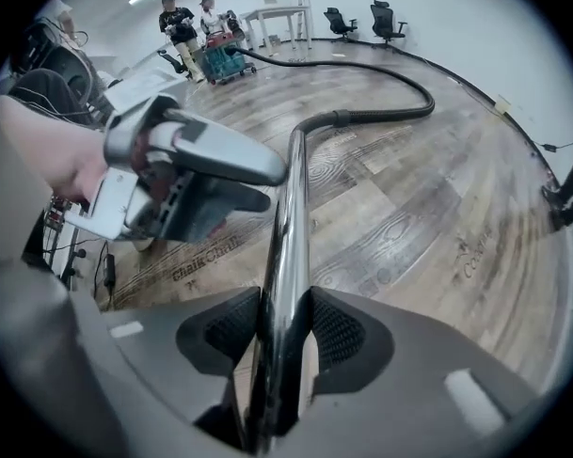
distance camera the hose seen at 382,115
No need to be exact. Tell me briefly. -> Its depth is about 332 millimeters.
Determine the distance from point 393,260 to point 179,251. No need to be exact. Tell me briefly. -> Approximately 460 millimeters.
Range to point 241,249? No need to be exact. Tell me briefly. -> Estimated at 277 millimeters.
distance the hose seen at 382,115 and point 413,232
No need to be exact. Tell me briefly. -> Estimated: 393 millimeters.
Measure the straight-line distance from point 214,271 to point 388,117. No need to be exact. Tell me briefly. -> Approximately 666 millimeters.
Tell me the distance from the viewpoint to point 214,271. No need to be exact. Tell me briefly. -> The depth is 269 millimeters.
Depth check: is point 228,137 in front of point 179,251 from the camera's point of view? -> Yes
